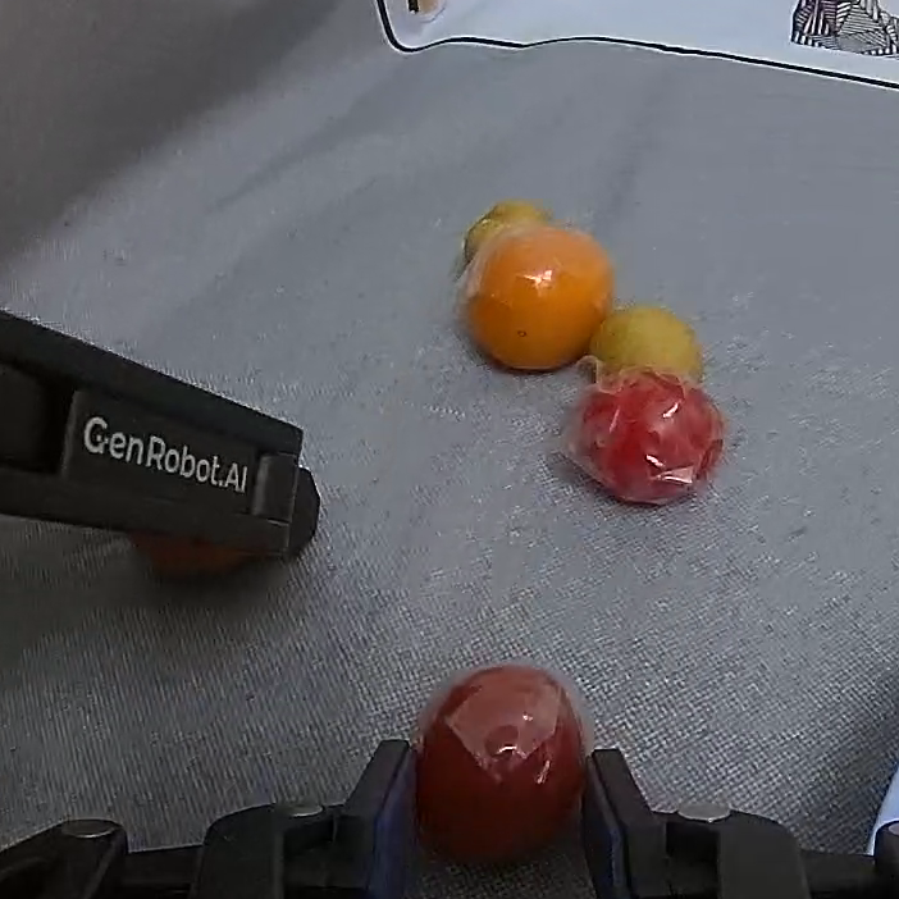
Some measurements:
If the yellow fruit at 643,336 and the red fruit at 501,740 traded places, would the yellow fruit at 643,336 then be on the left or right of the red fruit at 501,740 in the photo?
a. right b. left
b.
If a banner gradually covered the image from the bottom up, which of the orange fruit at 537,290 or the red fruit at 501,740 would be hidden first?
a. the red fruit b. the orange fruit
a.
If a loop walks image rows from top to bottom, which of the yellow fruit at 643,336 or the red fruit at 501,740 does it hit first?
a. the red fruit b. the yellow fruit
b.
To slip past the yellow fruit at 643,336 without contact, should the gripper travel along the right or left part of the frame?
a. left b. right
a.
